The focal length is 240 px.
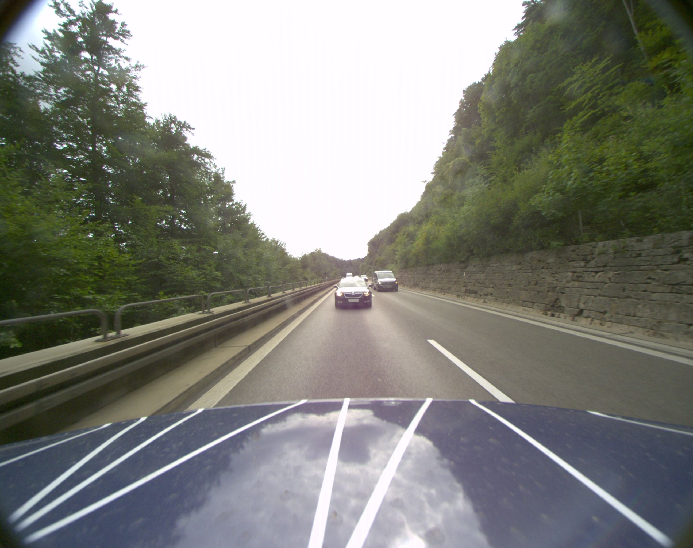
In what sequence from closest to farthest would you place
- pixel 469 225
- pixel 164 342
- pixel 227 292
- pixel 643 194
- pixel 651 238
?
pixel 164 342 → pixel 651 238 → pixel 643 194 → pixel 469 225 → pixel 227 292

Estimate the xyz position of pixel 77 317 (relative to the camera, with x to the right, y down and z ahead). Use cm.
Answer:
(-681, 102, 613)

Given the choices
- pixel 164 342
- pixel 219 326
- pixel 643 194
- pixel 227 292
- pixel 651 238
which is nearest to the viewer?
pixel 164 342

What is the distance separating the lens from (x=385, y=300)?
15.3 metres

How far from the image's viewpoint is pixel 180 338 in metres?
4.09

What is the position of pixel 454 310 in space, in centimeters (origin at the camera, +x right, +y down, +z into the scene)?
(465, 147, 1062)

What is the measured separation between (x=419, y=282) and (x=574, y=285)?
15.8 meters

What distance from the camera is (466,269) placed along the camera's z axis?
1434cm

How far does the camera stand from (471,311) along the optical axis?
10.1 meters

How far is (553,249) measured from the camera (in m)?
7.96

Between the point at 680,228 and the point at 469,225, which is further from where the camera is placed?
the point at 469,225

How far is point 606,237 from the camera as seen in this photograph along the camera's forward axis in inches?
327

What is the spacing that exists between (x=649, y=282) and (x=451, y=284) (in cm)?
1047

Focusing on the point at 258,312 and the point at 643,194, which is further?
the point at 643,194

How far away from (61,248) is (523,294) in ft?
46.5

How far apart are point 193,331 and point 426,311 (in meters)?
8.78

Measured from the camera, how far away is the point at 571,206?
8.40m

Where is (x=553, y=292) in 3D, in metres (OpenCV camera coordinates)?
(6.72, 0.52, 7.94)

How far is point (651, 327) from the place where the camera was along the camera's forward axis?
206 inches

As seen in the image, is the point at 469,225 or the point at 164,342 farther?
the point at 469,225

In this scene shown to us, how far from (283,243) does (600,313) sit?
42.5 meters

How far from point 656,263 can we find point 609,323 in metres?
1.63

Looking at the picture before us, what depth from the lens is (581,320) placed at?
268 inches
